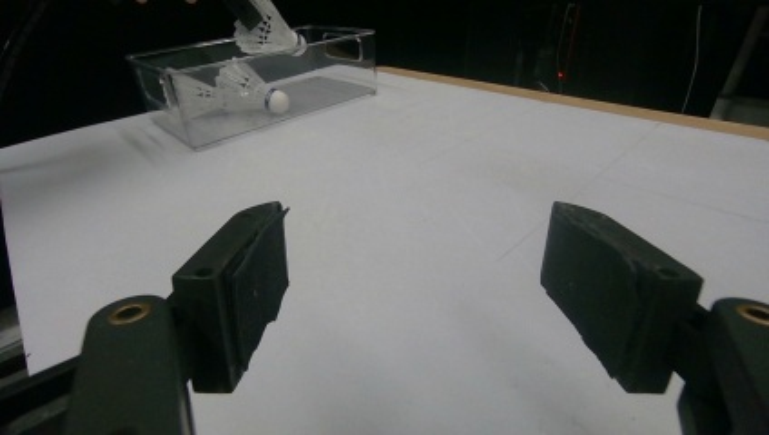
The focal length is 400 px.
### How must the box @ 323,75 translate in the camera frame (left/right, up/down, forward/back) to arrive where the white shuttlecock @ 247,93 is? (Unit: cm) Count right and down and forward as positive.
-7.1, +3.6, -4.9

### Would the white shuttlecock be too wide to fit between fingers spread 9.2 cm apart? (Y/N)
N

